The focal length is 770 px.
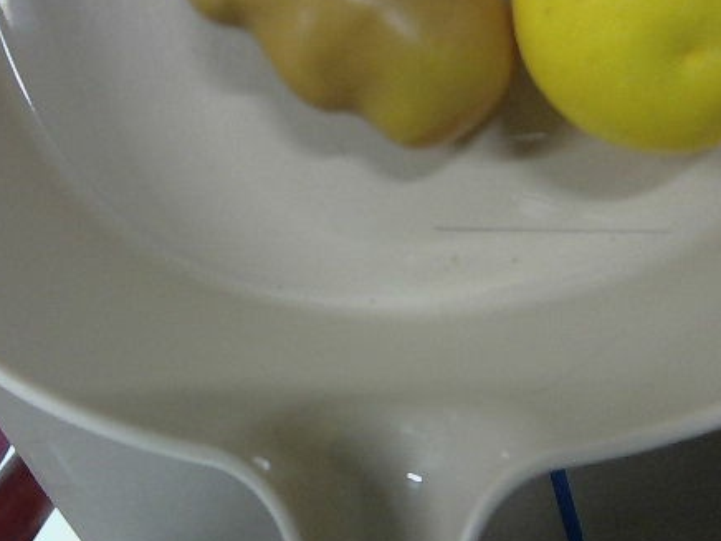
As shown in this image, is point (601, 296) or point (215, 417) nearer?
point (215, 417)

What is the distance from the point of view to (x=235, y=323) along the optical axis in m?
0.17

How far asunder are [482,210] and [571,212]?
19 mm

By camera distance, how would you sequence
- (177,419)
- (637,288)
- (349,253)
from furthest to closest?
(349,253) → (637,288) → (177,419)

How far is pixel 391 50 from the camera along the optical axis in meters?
0.14

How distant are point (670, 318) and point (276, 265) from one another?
0.09m

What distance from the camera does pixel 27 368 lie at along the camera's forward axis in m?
0.13

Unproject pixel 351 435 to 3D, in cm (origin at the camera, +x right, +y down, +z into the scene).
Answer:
(-0.2, 2.9, 13.2)

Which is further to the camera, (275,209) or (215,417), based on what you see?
(275,209)

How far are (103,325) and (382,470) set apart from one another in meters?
0.06

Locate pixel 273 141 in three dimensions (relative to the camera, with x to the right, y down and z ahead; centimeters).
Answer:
(-2.0, -3.0, 17.8)

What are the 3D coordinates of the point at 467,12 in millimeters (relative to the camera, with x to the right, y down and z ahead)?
(19, -46, 137)

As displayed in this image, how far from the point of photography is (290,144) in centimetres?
17.7

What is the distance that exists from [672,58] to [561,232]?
53mm

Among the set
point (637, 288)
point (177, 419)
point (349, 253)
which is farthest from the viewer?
point (349, 253)

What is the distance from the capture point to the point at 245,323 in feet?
0.54

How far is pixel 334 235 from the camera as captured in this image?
0.583ft

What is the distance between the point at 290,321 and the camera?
16.8 cm

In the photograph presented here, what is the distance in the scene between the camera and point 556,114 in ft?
0.53

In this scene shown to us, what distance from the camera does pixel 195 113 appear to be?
18.0 cm

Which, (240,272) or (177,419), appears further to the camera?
(240,272)

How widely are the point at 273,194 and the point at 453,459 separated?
8.2 centimetres

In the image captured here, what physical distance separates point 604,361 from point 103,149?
0.401 feet
